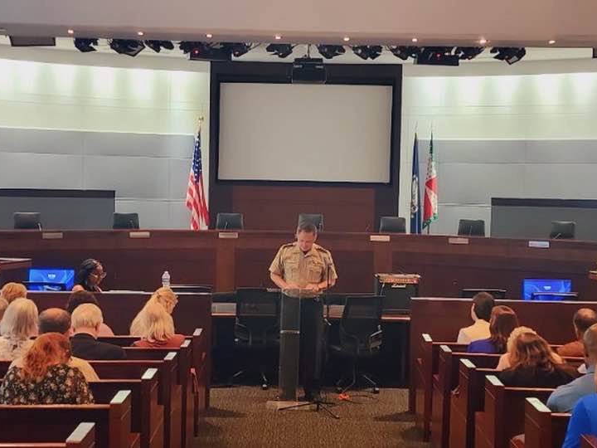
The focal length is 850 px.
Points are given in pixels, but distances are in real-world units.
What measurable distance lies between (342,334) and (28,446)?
525 centimetres

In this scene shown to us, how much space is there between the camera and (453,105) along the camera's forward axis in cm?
1458

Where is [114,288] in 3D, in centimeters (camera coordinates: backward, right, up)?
(-1156, -250, -87)

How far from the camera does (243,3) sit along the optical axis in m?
8.46

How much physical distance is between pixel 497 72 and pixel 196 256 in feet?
20.2

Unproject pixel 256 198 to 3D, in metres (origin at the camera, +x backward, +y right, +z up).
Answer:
(-14.47, -0.71, 0.43)

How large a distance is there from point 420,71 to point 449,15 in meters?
6.05

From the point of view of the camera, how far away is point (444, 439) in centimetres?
574

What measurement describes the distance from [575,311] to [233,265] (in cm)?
547

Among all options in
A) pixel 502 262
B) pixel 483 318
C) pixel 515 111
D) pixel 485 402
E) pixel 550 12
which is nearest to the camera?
pixel 485 402

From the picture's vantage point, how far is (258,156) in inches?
565

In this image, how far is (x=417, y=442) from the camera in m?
6.29

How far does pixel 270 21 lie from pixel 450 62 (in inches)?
124

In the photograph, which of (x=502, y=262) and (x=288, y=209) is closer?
(x=502, y=262)

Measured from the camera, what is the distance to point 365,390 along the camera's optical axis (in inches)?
320

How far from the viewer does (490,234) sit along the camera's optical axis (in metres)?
13.1

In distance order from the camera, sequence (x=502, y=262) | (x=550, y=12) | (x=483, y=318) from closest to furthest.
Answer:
(x=483, y=318)
(x=550, y=12)
(x=502, y=262)

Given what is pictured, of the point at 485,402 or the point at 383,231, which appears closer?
the point at 485,402

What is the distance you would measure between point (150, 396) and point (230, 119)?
10.4m

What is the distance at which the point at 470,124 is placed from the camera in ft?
47.7

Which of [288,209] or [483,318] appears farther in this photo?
[288,209]

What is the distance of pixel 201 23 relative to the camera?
849 centimetres

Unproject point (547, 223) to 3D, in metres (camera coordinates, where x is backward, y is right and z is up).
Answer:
(-12.78, 3.77, 0.01)
